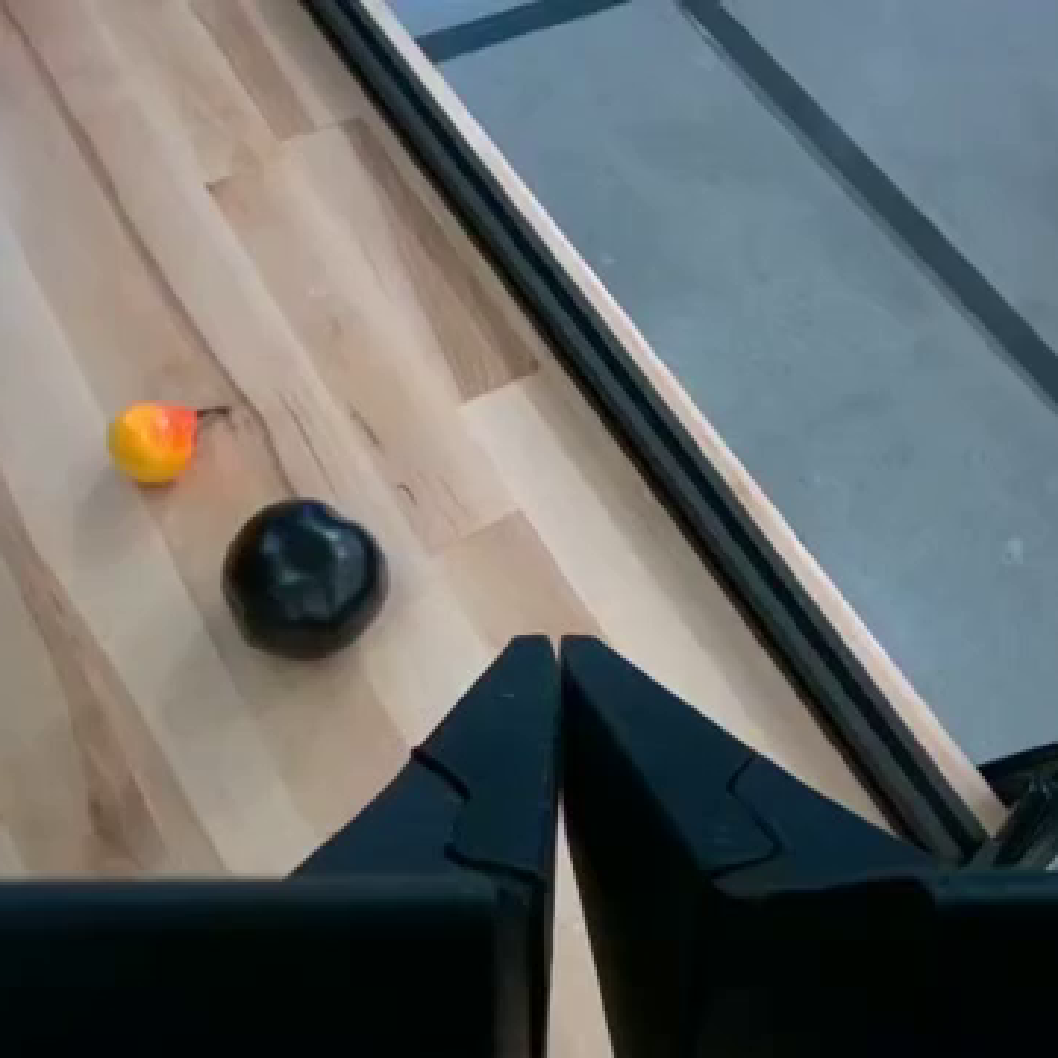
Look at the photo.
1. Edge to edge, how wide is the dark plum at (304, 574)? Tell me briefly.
The estimated width of the dark plum at (304, 574) is 2 in.
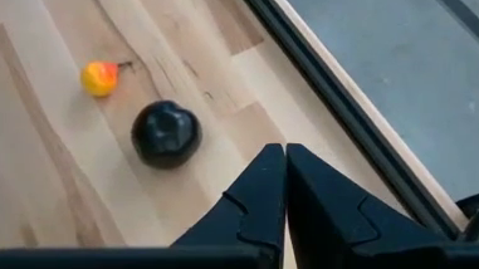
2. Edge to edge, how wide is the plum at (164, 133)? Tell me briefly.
The estimated width of the plum at (164, 133) is 2 in.
